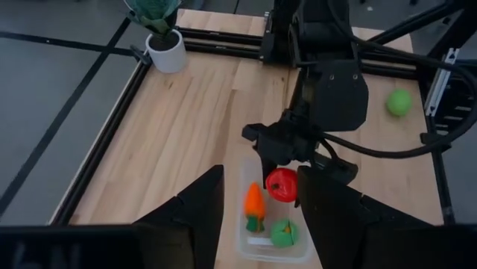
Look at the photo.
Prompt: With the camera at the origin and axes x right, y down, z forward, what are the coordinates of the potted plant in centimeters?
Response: -19.7, -27.6, 54.1

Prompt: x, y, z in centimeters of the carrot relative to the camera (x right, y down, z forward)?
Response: 2.6, 12.9, 44.6

